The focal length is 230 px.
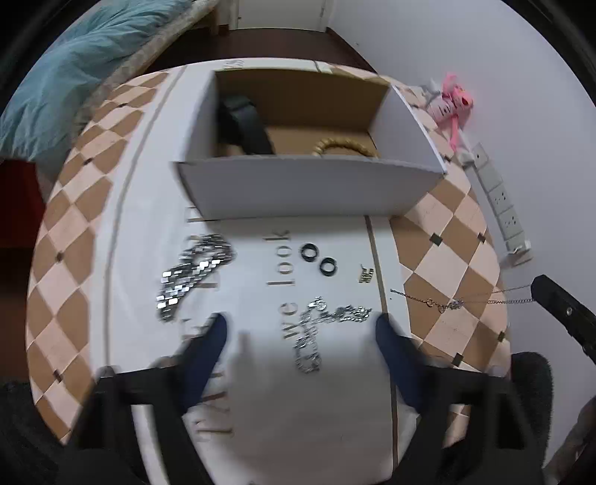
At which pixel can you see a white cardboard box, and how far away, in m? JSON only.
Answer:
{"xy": [308, 186], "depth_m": 0.143}

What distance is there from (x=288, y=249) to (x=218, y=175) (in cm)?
7.8

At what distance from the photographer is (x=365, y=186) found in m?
0.15

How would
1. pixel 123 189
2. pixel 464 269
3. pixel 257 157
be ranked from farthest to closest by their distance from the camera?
pixel 464 269 > pixel 123 189 > pixel 257 157

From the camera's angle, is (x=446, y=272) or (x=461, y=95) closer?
(x=446, y=272)

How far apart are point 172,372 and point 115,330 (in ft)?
0.40

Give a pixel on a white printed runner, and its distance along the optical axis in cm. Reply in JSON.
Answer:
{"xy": [298, 410], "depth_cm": 13.4}

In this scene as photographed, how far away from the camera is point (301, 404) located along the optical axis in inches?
5.34

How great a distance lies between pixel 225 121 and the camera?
17.4 cm

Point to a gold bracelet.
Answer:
(344, 147)

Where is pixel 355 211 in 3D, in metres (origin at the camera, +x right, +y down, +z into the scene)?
(0.047, -0.035, 0.185)

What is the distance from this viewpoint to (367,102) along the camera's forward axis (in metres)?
0.19

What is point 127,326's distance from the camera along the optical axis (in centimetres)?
13.2

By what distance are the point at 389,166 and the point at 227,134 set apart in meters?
0.16

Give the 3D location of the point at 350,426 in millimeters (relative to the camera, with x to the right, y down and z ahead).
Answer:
(38, 129, 133)

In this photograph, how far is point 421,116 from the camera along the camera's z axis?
28.2 centimetres

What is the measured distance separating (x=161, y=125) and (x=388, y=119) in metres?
0.25

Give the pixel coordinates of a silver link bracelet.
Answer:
[194,274]

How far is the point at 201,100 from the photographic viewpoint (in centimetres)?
12.5

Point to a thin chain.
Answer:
[447,302]

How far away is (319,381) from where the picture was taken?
14.3 cm

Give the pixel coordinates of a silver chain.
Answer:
(310, 339)

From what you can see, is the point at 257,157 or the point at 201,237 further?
the point at 201,237
